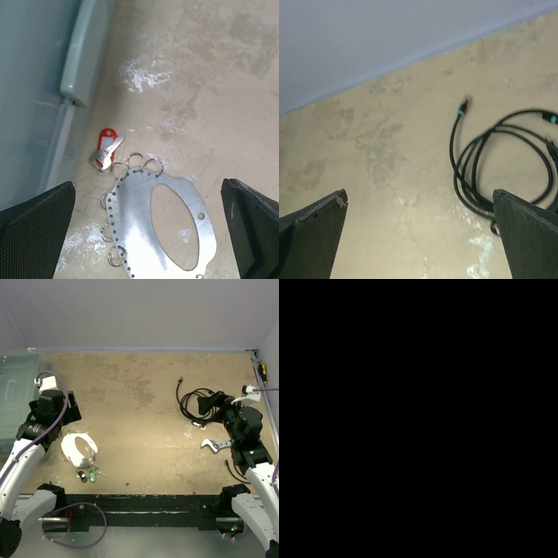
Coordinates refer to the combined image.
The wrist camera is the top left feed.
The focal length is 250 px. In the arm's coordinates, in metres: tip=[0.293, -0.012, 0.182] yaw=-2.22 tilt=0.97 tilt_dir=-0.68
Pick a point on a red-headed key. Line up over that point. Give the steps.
Red-headed key: at (107, 146)
Going straight down, the gripper lands at: (151, 178)
Gap right in the picture ≈ -0.056 m
Gap up in the picture ≈ 0.040 m
Picture right, in the arm's axes = (cos(yaw), sin(yaw)) = (cos(-2.22), sin(-2.22)) = (-0.605, -0.797)
Picture up, in the arm's axes = (-sin(yaw), cos(yaw)) = (0.797, -0.605)
Move = gap right × picture right + gap up × picture up = -0.056 × (-0.605, -0.797) + 0.040 × (0.797, -0.605) = (0.066, 0.020) m
Goal = tip + move = (0.293, -0.012) + (0.066, 0.020) = (0.359, 0.008) m
Length of the move = √(0.066² + 0.020²) = 0.069 m
Lined up to begin with (within 0.02 m)? 0.069 ≥ 0.02, so no
